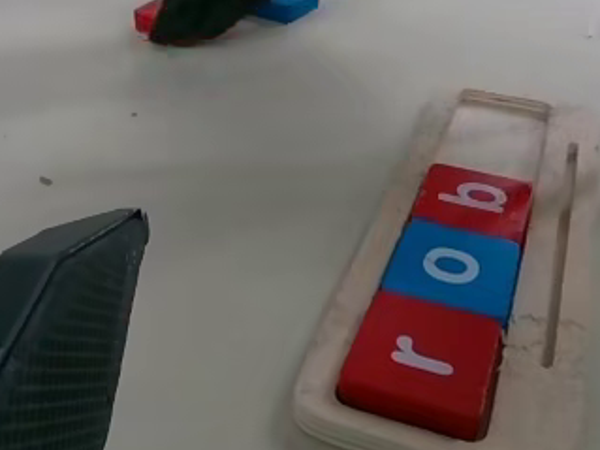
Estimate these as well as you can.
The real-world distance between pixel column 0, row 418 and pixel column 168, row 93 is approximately 0.22 m.
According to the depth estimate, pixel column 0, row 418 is 0.06 m from the camera.
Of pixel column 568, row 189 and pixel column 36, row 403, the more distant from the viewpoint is pixel column 568, row 189.
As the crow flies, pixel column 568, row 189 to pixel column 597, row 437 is 0.09 m.
